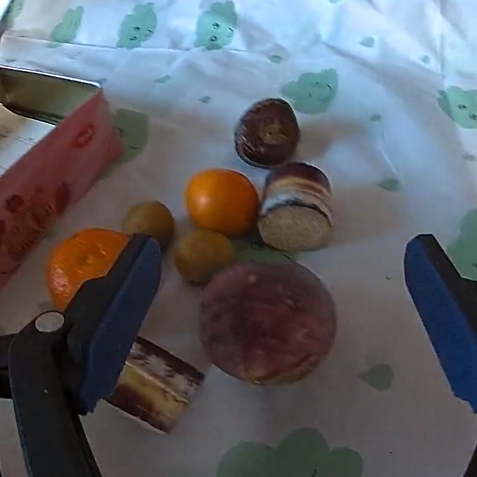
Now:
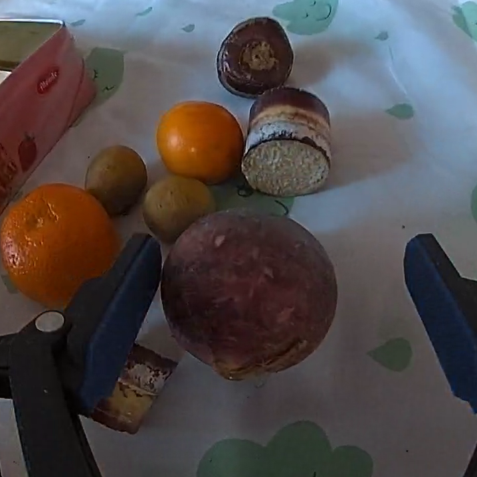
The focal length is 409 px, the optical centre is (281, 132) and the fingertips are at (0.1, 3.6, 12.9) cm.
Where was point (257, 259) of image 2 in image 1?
[281, 292]
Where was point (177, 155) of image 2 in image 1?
[205, 212]
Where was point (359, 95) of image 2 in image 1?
[354, 170]
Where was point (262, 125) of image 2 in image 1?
[277, 193]
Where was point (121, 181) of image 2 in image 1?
[153, 230]
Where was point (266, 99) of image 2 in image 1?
[280, 171]
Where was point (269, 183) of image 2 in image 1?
[280, 239]
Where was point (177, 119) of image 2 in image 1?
[206, 183]
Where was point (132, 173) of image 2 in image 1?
[163, 224]
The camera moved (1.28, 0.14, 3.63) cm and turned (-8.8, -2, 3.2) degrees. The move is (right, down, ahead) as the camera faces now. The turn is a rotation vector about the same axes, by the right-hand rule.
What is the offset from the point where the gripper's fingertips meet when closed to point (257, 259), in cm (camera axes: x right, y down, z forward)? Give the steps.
Same point in image 1: (281, 292)
Lens distortion: small
With the camera's turn undone = (281, 292) rotated by (8.8, 2, -3.2) degrees = (302, 223)
Disparity in x = 302 - 257 = 45 px
Pixels from centre = 302 - 281 = 21 px
Depth = (focal length · move right - pixels from centre · move ahead) / disparity = (409 · 1.28 - 21 · 3.63) / 45 = (523.52 - 76.23) / 45 = 447.29 / 45 = 9.9 cm
Right of the camera = (x - centre x) · depth / focal length = (257 - 281) · 9.9 / 409 = -0.6 cm
Down from the camera = (y - centre y) · depth / focal length = (259 - 132) · 9.9 / 409 = 3.1 cm
From the fingertips = (right, down, depth) - fingertips = (-0.6, 3.1, 9.9) - (0.1, 3.6, 12.9) = (-0.7, -0.5, -3.0) cm
Would closing now pinch that exact spot? maybe
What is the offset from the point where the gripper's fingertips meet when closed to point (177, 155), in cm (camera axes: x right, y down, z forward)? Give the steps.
Same point in image 1: (205, 212)
Lens distortion: small
With the camera's turn undone = (205, 212) rotated by (8.8, 2, -3.2) degrees = (224, 152)
Disparity in x = 224 - 177 = 47 px
Pixels from centre = 224 - 281 = -57 px
Depth = (focal length · move right - pixels from centre · move ahead) / disparity = (409 · 1.28 - (-57) · 3.63) / 47 = (523.52 - (-206.91)) / 47 = 730.43 / 47 = 15.5 cm
Right of the camera = (x - centre x) · depth / focal length = (177 - 281) · 15.5 / 409 = -3.9 cm
Down from the camera = (y - centre y) · depth / focal length = (155 - 132) · 15.5 / 409 = 0.9 cm
From the fingertips = (right, down, depth) - fingertips = (-3.9, 0.9, 15.5) - (0.1, 3.6, 12.9) = (-4.0, -2.7, 2.6) cm
Would closing now pinch that exact spot? no
